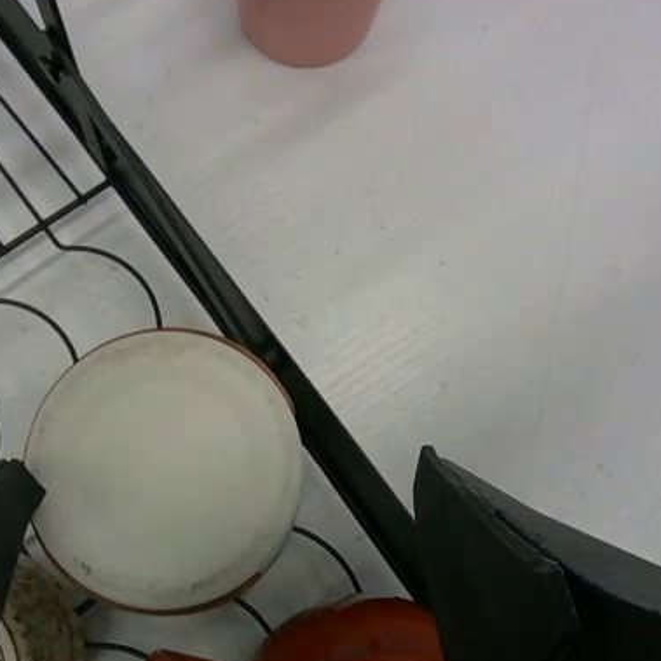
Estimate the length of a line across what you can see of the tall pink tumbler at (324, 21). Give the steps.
True size: about 5.6 cm
Edges: (241, 21), (372, 21)
Size in pixels = 372 - 241 = 131 px
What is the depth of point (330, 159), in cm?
29.1
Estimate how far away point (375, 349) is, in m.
0.274
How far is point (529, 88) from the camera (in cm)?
30.0
